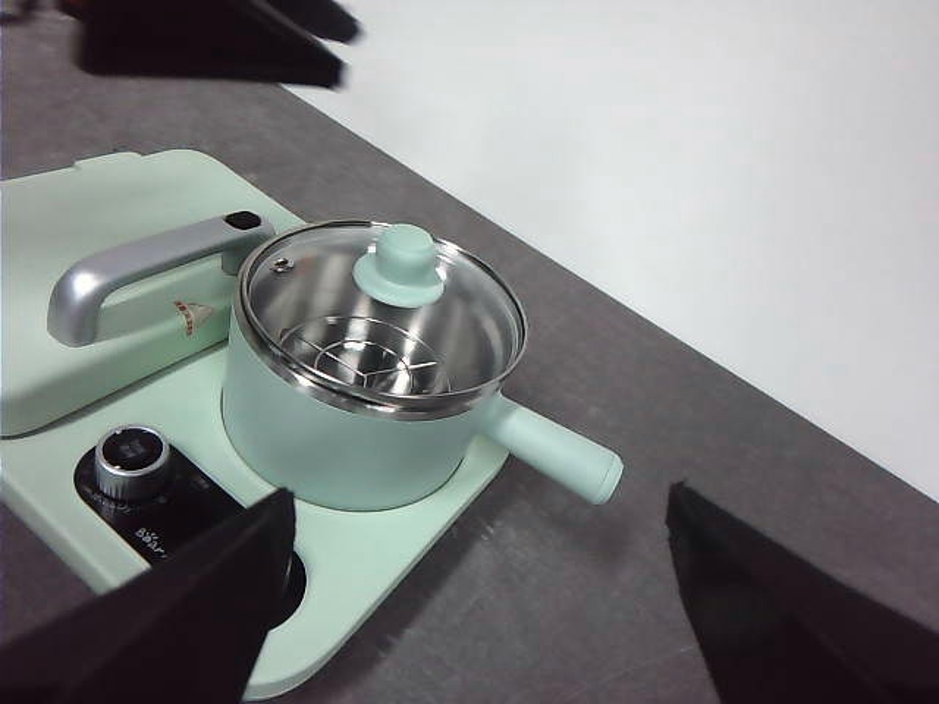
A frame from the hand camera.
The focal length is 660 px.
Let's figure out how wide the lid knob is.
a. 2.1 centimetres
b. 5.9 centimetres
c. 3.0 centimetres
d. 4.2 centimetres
d. 4.2 centimetres
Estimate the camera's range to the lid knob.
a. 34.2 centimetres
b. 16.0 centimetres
a. 34.2 centimetres
